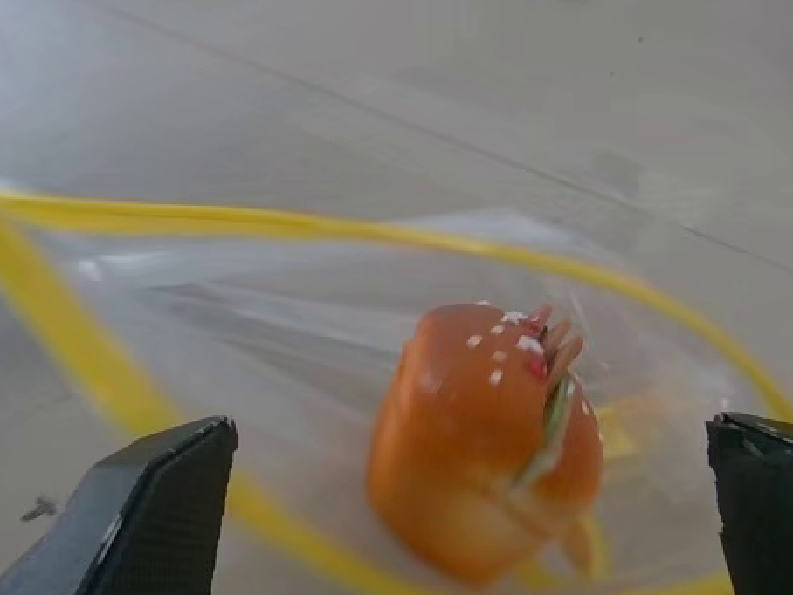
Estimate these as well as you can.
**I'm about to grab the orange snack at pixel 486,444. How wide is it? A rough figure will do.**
0.05 m

